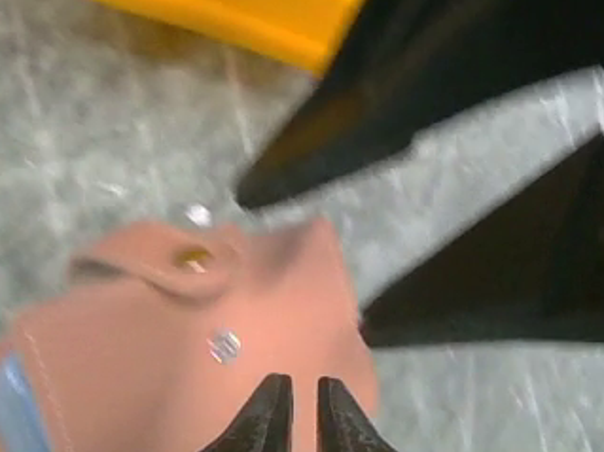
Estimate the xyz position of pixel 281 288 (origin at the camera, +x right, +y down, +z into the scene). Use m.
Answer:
(-0.006, 0.018, 0.211)

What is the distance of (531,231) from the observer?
0.161m

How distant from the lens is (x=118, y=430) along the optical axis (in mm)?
172

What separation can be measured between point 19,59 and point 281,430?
152 mm

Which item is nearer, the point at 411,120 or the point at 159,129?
the point at 411,120

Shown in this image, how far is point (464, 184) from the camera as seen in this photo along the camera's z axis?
1.115 ft

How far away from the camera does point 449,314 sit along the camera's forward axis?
15.9 cm

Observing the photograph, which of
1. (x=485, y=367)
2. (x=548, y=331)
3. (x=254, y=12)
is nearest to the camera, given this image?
(x=548, y=331)

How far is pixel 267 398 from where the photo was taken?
5.05 inches

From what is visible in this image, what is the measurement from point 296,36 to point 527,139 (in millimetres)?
188

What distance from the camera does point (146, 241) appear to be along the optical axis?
0.634 feet

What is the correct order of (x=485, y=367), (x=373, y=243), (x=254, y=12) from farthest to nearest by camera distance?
1. (x=485, y=367)
2. (x=373, y=243)
3. (x=254, y=12)

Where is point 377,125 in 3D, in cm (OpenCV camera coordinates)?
(1.3, -1.6, 12.5)

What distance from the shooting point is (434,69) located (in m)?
0.112

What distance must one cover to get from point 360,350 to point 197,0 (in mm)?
114

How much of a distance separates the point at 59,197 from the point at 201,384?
68mm

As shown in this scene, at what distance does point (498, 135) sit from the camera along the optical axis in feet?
1.217

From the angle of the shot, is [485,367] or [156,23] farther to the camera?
[485,367]

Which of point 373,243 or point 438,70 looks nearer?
point 438,70

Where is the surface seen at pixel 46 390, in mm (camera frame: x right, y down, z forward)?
(-58, 37, 165)

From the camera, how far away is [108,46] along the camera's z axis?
23.6 cm

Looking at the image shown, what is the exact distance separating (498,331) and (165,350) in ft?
0.270
